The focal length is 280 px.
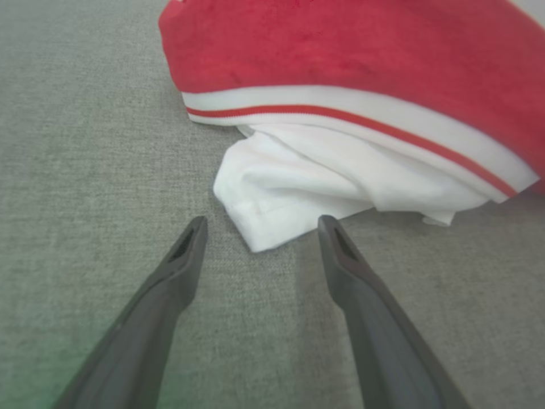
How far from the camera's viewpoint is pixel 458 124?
99 mm

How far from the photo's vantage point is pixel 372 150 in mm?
109

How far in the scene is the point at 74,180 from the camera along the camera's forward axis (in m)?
0.099

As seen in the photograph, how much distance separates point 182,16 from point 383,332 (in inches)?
4.75

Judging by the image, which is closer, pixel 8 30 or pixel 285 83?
pixel 285 83

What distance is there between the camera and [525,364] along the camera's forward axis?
0.357ft

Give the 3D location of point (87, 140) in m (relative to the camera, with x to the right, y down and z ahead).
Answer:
(-0.079, -0.028, 0.112)

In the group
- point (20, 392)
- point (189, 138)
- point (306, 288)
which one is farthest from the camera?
point (189, 138)

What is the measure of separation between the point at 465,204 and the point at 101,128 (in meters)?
0.157

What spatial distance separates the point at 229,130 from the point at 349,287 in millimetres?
95

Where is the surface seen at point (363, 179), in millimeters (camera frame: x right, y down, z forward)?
(34, -10, 105)

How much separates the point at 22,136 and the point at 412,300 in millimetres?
174

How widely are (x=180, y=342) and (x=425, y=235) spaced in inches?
4.62

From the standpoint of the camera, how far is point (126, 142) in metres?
0.116

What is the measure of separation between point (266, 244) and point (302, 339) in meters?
0.035

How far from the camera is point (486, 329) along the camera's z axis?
0.372ft

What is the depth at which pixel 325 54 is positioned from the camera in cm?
9.9

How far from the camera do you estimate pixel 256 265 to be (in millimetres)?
99

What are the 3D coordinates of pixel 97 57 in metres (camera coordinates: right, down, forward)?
(-0.100, -0.084, 0.149)

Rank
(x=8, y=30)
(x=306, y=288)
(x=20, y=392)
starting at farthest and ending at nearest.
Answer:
1. (x=8, y=30)
2. (x=306, y=288)
3. (x=20, y=392)

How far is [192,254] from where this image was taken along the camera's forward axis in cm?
8.5

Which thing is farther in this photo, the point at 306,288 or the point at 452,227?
the point at 452,227
